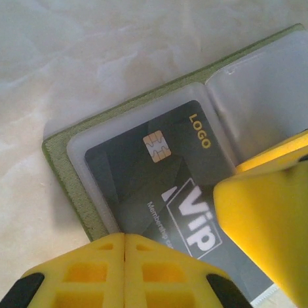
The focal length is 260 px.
<question>What's the horizontal offset of the dark grey credit card at (140, 164) from the tool tip in this view? Tell me briefly.</question>
<answer>I'd say 0.6cm to the right.</answer>
<question>Relative to the claw's center line in the wrist camera, how far up or down is the dark grey credit card at (140, 164)? Tell me briefly.</question>
<answer>Nudge it 2.6cm up.</answer>
<question>How much further along its pointing direction must the tool tip go to reach the level of the dark grey credit card at (140, 164)? Tell me briefly.</question>
<answer>About 1.6cm along the axis.</answer>
